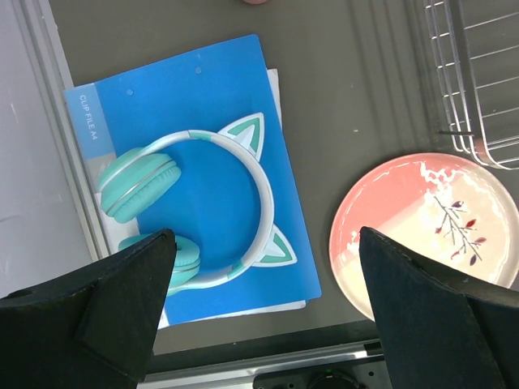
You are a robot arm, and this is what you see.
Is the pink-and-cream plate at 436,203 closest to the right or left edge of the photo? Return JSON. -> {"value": "right"}
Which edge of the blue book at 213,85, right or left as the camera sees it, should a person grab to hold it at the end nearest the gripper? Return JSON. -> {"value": "right"}
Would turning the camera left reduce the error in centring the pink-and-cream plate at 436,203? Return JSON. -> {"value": "no"}
